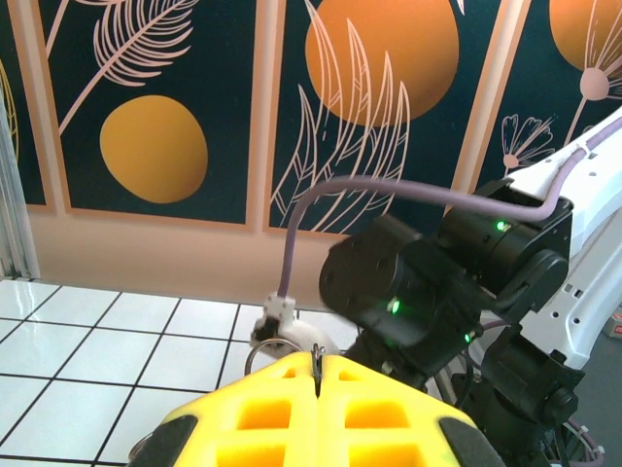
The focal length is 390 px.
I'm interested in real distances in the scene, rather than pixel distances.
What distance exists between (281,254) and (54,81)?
0.456 meters

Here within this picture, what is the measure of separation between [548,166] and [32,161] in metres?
0.741

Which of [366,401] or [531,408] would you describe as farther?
[531,408]

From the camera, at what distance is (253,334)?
1.048ft

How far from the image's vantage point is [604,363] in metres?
0.623

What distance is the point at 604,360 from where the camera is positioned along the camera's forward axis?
63.0 centimetres

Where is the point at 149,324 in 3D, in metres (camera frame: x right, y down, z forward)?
(-0.243, 0.135, 0.582)

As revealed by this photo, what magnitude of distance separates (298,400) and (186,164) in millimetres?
632

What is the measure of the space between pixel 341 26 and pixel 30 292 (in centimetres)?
64.2

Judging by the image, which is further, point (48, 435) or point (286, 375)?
point (48, 435)

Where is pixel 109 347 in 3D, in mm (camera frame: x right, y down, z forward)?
(-277, 155, 528)

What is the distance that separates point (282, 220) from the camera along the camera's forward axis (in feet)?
2.264

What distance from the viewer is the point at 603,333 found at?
27.57 inches

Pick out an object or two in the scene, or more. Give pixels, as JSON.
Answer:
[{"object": "keyring", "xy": [273, 340]}]

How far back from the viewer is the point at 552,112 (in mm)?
617

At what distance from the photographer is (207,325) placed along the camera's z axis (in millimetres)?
597

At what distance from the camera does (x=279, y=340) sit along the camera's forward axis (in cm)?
30.6

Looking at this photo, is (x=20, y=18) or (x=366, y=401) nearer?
(x=366, y=401)
